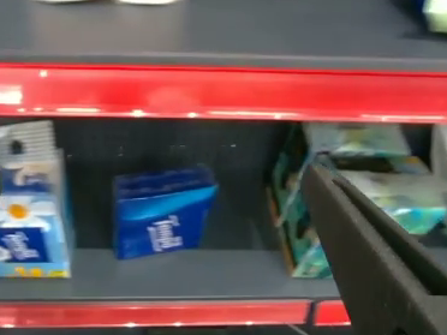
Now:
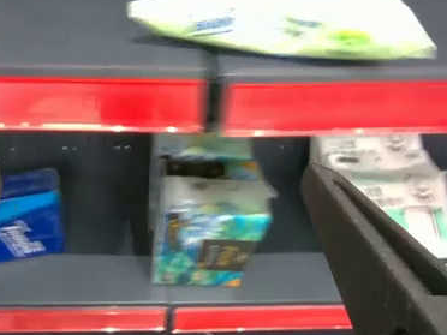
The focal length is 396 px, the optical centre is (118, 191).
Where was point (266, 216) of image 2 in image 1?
[442, 210]
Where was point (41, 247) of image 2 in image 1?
[180, 243]
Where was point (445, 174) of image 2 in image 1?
out of view
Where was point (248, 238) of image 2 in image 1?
[415, 231]
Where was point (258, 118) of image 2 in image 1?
out of view
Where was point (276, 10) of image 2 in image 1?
out of view
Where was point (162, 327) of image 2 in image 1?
[303, 320]
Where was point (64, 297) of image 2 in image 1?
[209, 290]
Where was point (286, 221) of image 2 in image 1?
hidden
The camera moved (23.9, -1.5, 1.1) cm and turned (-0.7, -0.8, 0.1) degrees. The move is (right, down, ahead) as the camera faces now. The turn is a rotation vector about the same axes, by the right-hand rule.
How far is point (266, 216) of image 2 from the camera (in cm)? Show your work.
Same point in image 1: (442, 210)
Lens distortion: small
Corrected for the turn = (442, 210) rotated by (0.7, 0.8, -0.1) degrees = (451, 205)
Disparity in x = 451 - 266 = 185 px
Pixels from centre = 451 - 118 = 333 px
Depth = (focal length · move right - pixels from centre · move ahead) / disparity = (396 · 23.9 - 333 · 1.1) / 185 = (9464.4 - 366.3) / 185 = 9098.1 / 185 = 49.2 cm
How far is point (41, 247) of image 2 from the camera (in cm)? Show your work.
Same point in image 1: (180, 243)
Lens distortion: small
Corrected for the turn = (180, 243) rotated by (0.7, 0.8, -0.1) degrees = (186, 238)
Disparity in x = 186 - 41 = 145 px
Pixels from centre = 186 - 118 = 68 px
Depth = (focal length · move right - pixels from centre · move ahead) / disparity = (396 · 23.9 - 68 · 1.1) / 145 = (9464.4 - 74.8) / 145 = 9389.6 / 145 = 64.8 cm
